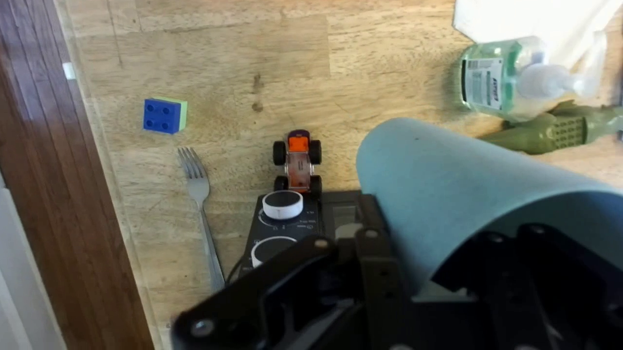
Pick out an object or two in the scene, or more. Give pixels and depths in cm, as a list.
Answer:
- cup (452, 180): 12.4 cm

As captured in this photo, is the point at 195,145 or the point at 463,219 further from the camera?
the point at 195,145

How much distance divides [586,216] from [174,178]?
15.89 inches

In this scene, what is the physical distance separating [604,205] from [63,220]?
1.718 m

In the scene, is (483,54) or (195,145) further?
(195,145)

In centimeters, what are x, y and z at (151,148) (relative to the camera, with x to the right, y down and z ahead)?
(-19.2, -3.4, 42.1)

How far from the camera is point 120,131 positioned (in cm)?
41.6

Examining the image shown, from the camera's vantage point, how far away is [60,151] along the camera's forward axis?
134.5 cm

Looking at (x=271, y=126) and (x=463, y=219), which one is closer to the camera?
(x=463, y=219)

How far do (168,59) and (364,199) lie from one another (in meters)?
0.326

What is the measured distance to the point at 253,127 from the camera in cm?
41.6

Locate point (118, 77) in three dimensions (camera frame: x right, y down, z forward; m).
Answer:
(-0.217, -0.112, 0.397)

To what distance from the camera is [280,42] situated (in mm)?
390

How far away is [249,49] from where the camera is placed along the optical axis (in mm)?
391

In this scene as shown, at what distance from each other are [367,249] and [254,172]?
1.075 ft

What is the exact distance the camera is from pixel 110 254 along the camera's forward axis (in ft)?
4.874

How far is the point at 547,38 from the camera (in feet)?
1.317

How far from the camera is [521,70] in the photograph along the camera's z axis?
0.304m
